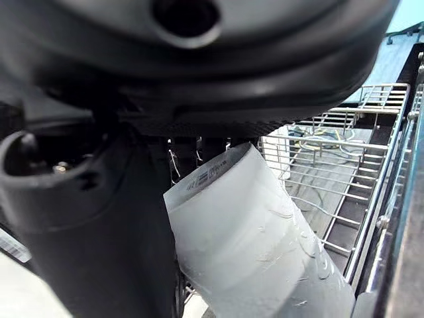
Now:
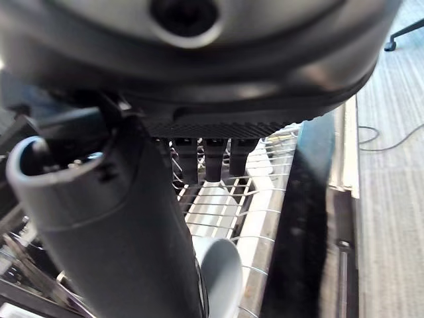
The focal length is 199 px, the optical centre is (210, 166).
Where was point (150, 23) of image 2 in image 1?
on the gripper
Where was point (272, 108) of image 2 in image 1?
on the gripper
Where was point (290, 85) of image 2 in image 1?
on the gripper
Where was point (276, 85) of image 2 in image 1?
on the gripper
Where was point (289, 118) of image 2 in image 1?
on the gripper
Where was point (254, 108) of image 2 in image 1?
on the gripper
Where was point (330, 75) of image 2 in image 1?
on the gripper
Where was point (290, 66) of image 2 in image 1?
on the gripper
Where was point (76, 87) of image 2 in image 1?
on the gripper
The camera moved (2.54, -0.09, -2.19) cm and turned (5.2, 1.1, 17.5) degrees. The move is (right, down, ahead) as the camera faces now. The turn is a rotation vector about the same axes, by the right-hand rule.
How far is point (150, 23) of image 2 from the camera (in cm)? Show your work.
Match in image 1: it moves with the camera, so can't triangulate
Depth by eye ≈ 4.2 cm
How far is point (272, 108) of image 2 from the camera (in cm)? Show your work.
Match in image 1: it moves with the camera, so can't triangulate
Depth by eye ≈ 6.1 cm
